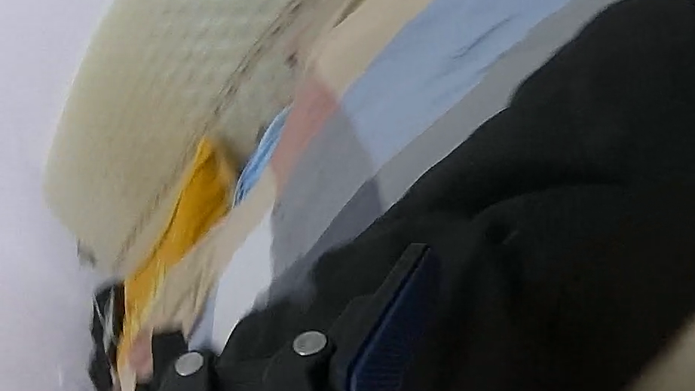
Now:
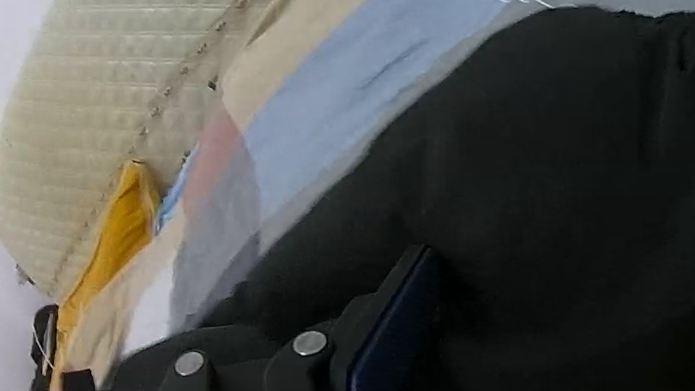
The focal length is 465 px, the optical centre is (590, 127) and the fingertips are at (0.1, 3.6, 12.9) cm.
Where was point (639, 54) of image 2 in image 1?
out of view
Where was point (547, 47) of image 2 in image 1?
[638, 24]
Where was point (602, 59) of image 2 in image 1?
[677, 32]
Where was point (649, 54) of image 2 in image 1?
out of view
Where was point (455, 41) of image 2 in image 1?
[543, 16]
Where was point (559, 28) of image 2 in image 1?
[645, 9]
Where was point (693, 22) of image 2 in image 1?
out of view
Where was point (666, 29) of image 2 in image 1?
out of view
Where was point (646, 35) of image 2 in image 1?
out of view
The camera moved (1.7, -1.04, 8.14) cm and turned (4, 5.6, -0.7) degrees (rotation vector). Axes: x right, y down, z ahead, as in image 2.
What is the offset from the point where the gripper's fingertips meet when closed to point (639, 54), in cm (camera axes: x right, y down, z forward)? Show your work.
In image 1: out of view, so can't triangulate
Depth by eye ~ 13.8 cm
Right of the camera = (x - centre x) * depth / focal length = (639 - 590) * 13.8 / 465 = 1.5 cm
Down from the camera = (y - centre y) * depth / focal length = (54 - 127) * 13.8 / 465 = -2.2 cm
Offset = (right, down, depth) - fingertips = (1.5, -2.2, 13.8) - (0.1, 3.6, 12.9) = (1.4, -5.8, 0.9) cm
Between the fingers? no
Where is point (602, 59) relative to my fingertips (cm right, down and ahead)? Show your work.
In image 1: (677, 32)
Lens distortion: too large to triangulate
Depth by eye ~ 13.6 cm
Right of the camera = (x - centre x) * depth / focal length = (602 - 590) * 13.6 / 465 = 0.4 cm
Down from the camera = (y - centre y) * depth / focal length = (59 - 127) * 13.6 / 465 = -2.0 cm
Offset = (right, down, depth) - fingertips = (0.4, -2.0, 13.6) - (0.1, 3.6, 12.9) = (0.3, -5.6, 0.7) cm
Between the fingers? no
